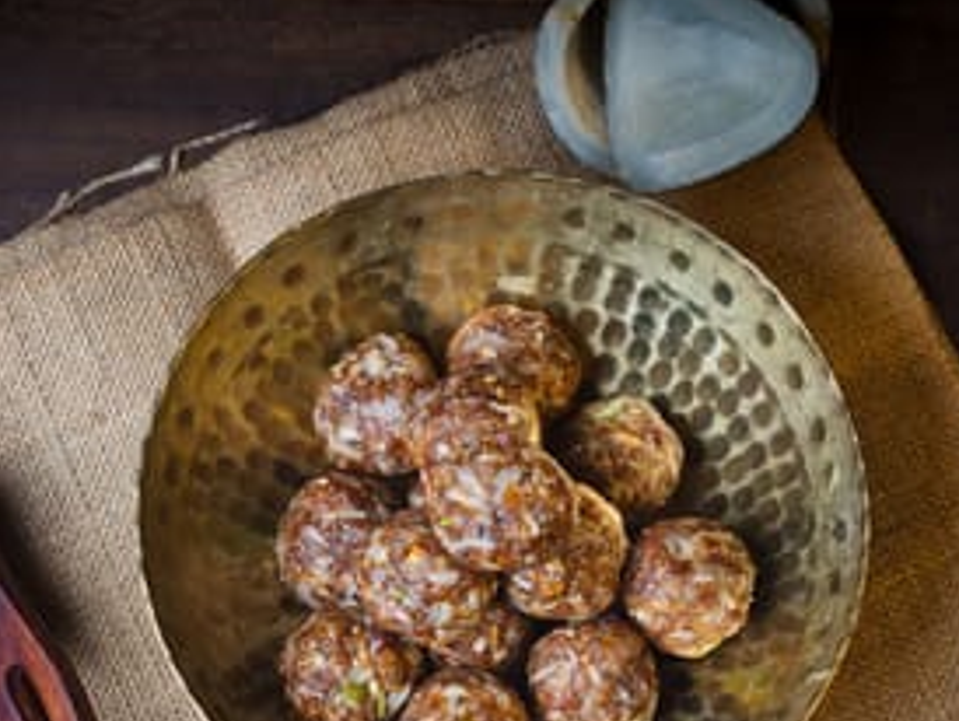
Query: Report the depth value at the brass bowl at (631,344).
Result: 65.6 centimeters
Query: What's the straight distance from the point at (715,705) over to the brass bowl at (631,344)?
Result: 11.7 centimeters
Query: How far back from the lens is the point at (715,705)?
Result: 63.6 centimeters
